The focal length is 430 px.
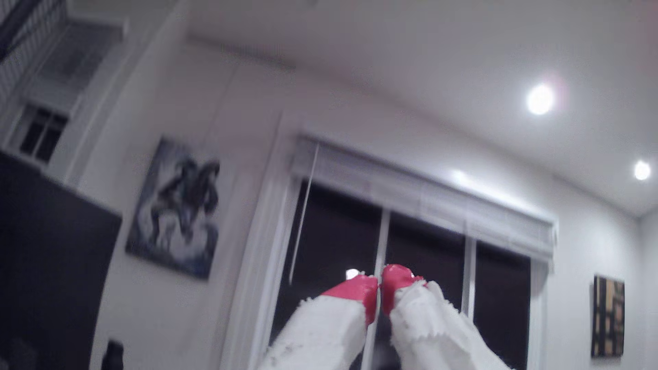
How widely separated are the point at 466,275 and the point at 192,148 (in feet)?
4.621

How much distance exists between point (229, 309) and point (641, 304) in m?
2.800

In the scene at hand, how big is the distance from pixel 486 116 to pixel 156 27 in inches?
63.73

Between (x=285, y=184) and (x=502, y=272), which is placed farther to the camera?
(x=502, y=272)

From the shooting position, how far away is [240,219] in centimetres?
171.0

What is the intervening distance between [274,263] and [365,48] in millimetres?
1016

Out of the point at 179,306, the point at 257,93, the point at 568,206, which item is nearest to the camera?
the point at 179,306

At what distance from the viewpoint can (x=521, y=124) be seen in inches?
76.94

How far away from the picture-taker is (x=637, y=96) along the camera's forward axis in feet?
4.875

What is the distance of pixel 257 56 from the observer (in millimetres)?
1999

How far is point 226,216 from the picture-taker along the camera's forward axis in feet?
5.564

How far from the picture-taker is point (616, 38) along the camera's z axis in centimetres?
127.4

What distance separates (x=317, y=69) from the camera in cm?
199.6

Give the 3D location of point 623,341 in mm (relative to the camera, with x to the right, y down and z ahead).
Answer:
(1914, 1022, 2094)

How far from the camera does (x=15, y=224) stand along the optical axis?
1.940 ft

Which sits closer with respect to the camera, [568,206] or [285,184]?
[285,184]

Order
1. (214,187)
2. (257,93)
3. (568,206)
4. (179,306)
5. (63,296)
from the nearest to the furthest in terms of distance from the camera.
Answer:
1. (63,296)
2. (179,306)
3. (214,187)
4. (257,93)
5. (568,206)

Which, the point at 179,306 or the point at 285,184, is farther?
the point at 285,184

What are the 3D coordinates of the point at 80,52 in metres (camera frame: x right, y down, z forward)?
(-1.147, -0.613, 1.363)

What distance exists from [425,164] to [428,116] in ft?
0.875

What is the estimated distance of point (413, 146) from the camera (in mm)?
2077

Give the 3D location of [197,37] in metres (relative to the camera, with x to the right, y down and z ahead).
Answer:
(-0.770, -0.814, 1.937)

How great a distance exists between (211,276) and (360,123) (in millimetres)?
1007
